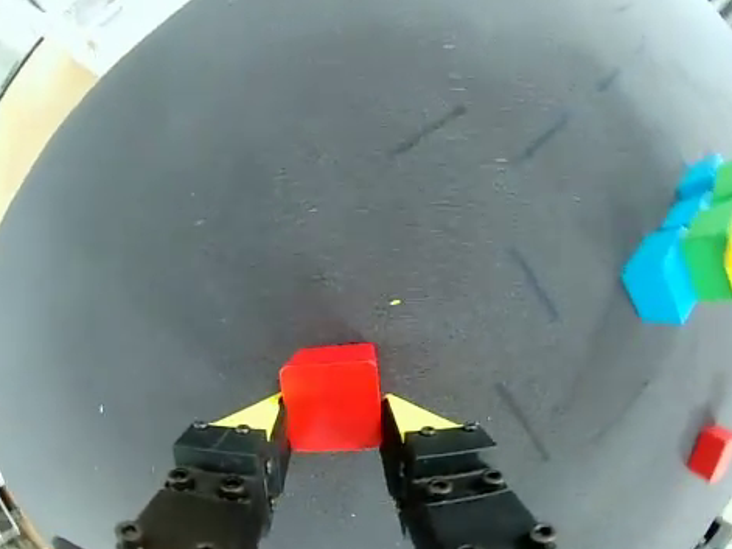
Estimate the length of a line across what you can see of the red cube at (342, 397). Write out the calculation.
Actual span ~ 3.0 cm
Edges: (283, 403), (381, 394)
Apparent span = sqrt((381 - 283)**2 + (403 - 394)**2) = 98 px
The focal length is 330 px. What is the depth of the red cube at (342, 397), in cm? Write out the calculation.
Depth = focal length * actual span / apparent span = 330 * 3.0 / 98 = 10.1 cm
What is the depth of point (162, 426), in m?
0.129
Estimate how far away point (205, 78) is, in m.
0.136
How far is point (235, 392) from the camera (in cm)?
12.5
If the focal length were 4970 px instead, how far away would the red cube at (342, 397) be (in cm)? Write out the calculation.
Depth = focal length * actual span / apparent span = 4970 * 3.0 / 98 = 152.1 cm
